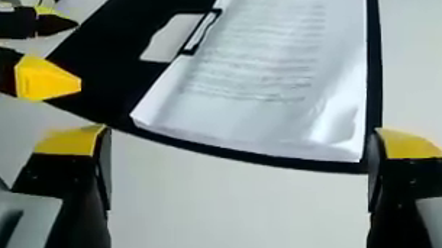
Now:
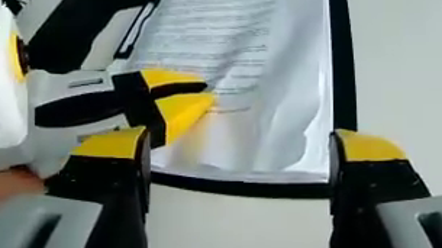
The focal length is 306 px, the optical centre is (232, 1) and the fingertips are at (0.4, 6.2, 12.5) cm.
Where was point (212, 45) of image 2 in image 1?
[271, 52]
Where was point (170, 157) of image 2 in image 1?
[230, 133]
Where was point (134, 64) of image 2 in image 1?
[200, 59]
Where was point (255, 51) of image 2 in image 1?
[308, 61]
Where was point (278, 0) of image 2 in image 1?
[327, 26]
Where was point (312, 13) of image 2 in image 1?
[354, 40]
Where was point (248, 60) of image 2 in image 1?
[302, 66]
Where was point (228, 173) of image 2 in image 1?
[279, 147]
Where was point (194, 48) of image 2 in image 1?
[255, 52]
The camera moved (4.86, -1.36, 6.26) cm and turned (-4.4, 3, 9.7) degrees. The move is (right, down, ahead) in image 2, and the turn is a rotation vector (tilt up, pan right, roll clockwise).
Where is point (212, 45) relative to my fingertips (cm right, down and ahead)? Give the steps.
Same point in image 1: (271, 52)
Lens distortion: small
With the camera's turn undone = (271, 52) rotated by (4.4, -3, -9.7) degrees = (261, 22)
Disparity in x = 261 − 212 = 49 px
Pixels from centre = 261 − 232 = 29 px
Depth = (focal length × move right − pixels from centre × move ahead) ÷ disparity = (306 × 4.86 − 29 × 6.26) ÷ 49 = (1487.16 − 181.54) ÷ 49 = 1305.62 ÷ 49 = 26.6 cm
Right of the camera = (x − centre x) × depth ÷ focal length = (212 − 232) × 26.6 ÷ 306 = -1.7 cm
Down from the camera = (y − centre y) × depth ÷ focal length = (45 − 1) × 26.6 ÷ 306 = 3.8 cm
Offset = (right, down, depth) − fingertips = (-1.7, 3.8, 26.6) − (0.4, 6.2, 12.5) = (-2.1, -2.4, 14.1) cm
Is that point where the fingertips would close? no
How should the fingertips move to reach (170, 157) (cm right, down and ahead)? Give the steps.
Same point in image 1: (230, 133)
Lens distortion: too large to triangulate
Depth ≈ 18.0 cm
Right of the camera ≈ -4.1 cm
Down from the camera ≈ 10.2 cm
Offset = (right, down, depth) − fingertips = (-4.1, 10.2, 18.0) − (0.4, 6.2, 12.5) = (-4.5, 4.0, 5.5) cm
Is that point where the fingertips would close? no
